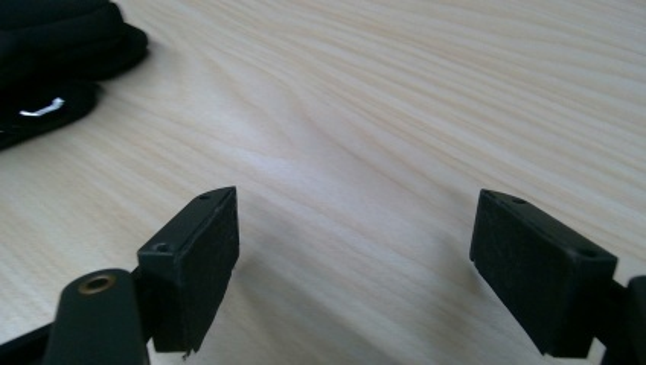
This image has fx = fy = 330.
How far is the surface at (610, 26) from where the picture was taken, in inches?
It's about 6.3 in away.
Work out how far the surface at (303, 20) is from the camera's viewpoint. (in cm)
Depth: 16.4 cm.
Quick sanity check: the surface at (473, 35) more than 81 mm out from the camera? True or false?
True.
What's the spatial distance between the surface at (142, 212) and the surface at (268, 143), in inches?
~2.1 in
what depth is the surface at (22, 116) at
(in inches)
Approximately 4.9 in.
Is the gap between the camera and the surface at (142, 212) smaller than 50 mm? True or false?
False.
